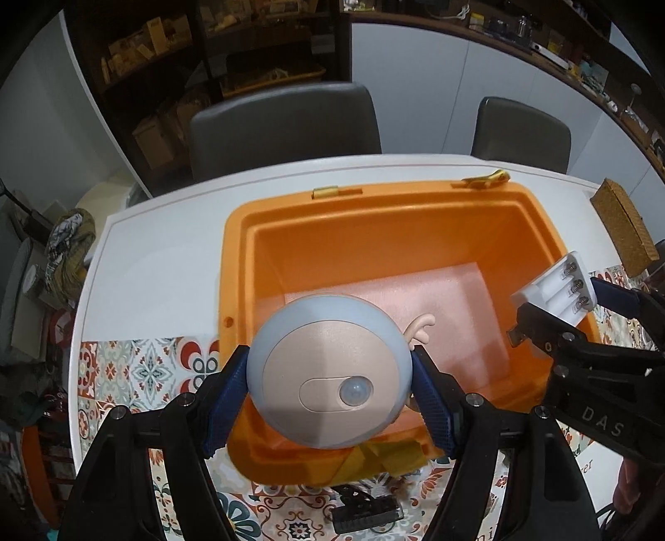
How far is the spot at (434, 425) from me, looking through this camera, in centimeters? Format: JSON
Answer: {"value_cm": 7.2}
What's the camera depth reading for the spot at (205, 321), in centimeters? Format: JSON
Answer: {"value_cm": 30.0}
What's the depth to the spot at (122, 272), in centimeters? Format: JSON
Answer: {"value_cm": 34.3}
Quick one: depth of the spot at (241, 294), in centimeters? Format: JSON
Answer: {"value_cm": 16.0}
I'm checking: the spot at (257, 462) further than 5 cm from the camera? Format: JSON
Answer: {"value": true}
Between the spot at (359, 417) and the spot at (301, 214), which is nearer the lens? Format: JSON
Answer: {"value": "spot at (359, 417)"}
